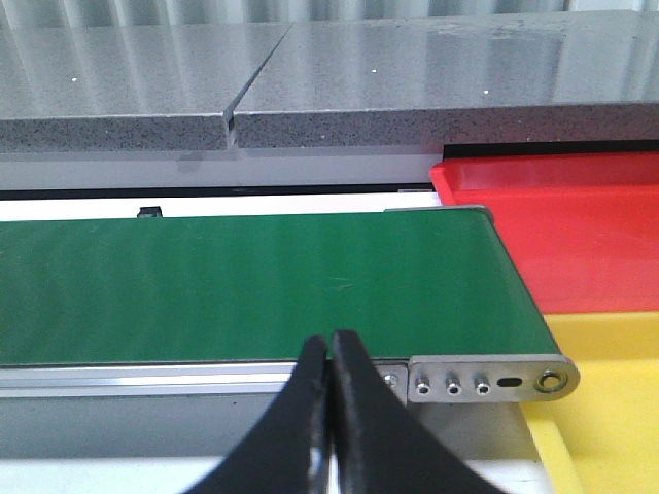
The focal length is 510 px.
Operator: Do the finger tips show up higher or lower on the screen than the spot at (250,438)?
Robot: higher
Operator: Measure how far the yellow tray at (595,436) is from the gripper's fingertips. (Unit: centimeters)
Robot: 23.8 centimeters
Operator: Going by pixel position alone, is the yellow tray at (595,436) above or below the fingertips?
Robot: below
